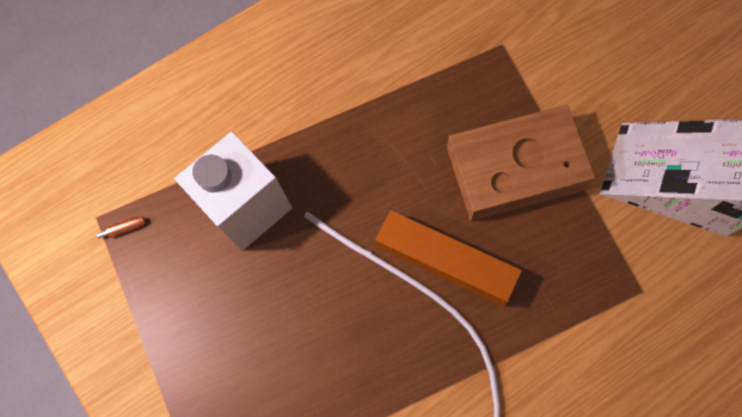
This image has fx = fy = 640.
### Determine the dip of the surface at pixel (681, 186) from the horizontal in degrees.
38 deg

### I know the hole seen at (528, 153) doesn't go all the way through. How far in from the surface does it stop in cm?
0.6 cm

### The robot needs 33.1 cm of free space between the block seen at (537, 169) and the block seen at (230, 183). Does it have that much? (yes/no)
no

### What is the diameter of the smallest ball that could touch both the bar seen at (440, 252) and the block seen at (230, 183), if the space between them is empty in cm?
8.7 cm

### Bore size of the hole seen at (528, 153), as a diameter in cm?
3.0 cm

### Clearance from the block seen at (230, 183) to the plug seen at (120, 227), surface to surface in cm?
5.3 cm

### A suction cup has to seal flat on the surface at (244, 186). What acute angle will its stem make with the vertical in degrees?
0 deg

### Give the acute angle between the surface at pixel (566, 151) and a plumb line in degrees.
90 deg

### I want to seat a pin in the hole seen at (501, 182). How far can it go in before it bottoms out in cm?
0.5 cm

